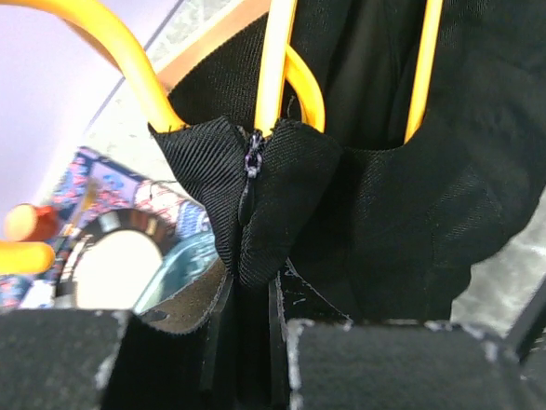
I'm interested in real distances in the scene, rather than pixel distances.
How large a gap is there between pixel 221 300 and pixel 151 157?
0.561 meters

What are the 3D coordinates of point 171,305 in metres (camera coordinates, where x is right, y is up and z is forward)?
(-0.023, -0.023, 0.083)

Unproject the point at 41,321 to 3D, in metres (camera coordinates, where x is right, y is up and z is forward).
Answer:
(-0.022, -0.011, 0.034)

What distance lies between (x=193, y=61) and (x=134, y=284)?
0.370 metres

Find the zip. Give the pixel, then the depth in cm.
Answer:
(253, 167), 9.9 cm

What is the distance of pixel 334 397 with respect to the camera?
30 millimetres

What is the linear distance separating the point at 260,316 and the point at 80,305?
0.537 meters

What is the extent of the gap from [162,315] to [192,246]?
36.7 cm

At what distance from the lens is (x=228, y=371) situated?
9.4 centimetres

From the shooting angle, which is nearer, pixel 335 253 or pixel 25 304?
pixel 335 253

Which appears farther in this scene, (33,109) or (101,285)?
(33,109)

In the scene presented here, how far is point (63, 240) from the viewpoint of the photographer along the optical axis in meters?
0.608

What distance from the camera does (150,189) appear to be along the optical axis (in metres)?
0.571

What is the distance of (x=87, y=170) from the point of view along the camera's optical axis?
0.631 metres

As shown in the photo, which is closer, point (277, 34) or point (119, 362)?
point (119, 362)

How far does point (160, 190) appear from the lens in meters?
0.564

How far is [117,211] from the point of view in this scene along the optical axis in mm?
560

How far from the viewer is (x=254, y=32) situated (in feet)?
0.356
